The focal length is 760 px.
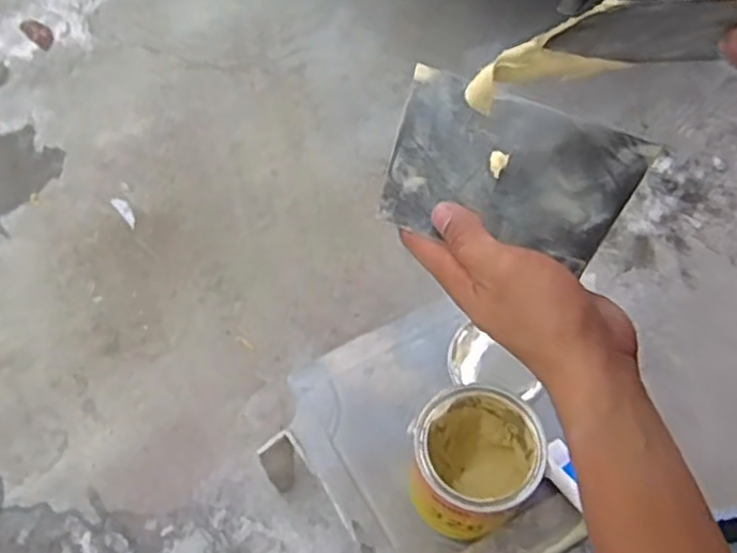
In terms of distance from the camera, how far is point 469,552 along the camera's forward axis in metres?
0.99

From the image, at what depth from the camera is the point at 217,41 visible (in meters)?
2.19

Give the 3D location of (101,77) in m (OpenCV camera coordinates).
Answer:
(-0.749, -0.557, 2.154)

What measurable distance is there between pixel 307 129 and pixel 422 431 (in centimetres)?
122.0

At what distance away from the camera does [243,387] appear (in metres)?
1.61

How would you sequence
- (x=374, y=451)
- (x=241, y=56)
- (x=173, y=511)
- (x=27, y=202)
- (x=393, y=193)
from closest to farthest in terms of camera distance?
1. (x=393, y=193)
2. (x=374, y=451)
3. (x=173, y=511)
4. (x=27, y=202)
5. (x=241, y=56)

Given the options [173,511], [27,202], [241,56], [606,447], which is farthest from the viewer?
[241,56]

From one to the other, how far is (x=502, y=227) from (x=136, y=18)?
2123 millimetres

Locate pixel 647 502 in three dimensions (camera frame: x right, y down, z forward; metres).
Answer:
(0.129, 0.104, 0.345)

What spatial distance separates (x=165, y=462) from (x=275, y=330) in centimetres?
36.2

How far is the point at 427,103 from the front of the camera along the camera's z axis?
44.1 cm

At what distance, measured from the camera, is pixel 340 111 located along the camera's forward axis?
6.643 feet

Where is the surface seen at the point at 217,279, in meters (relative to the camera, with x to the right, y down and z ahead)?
(-0.351, 0.007, 1.779)

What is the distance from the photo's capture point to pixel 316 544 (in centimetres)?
143.9

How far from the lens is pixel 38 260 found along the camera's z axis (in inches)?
73.01

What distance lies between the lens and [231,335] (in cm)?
166.7

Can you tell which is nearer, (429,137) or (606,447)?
(606,447)

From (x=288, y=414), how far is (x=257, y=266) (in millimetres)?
664

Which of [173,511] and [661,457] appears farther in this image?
[173,511]

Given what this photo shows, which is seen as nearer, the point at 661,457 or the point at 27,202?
the point at 661,457

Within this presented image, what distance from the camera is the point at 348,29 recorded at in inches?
86.55

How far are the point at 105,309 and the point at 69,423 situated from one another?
0.28 m

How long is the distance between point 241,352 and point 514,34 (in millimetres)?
1260
